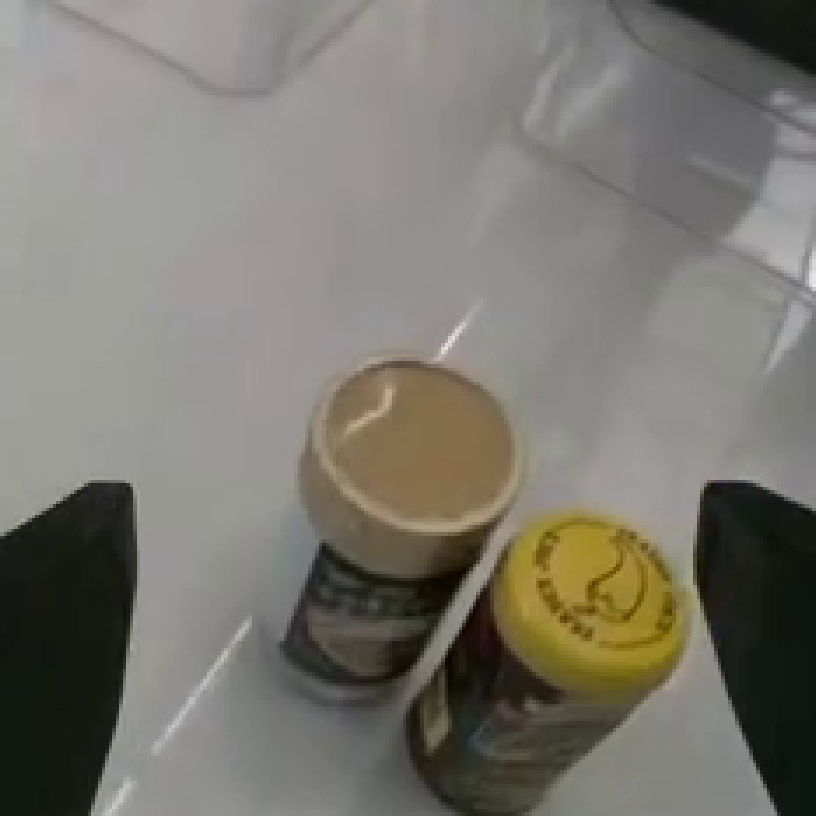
To reach the tan lid at pixel (411, 467), the yellow lid at pixel (579, 607) would have to move horizontally in the image, toward the left.
Vertical direction in the photo, the yellow lid at pixel (579, 607) to the tan lid at pixel (411, 467): up.
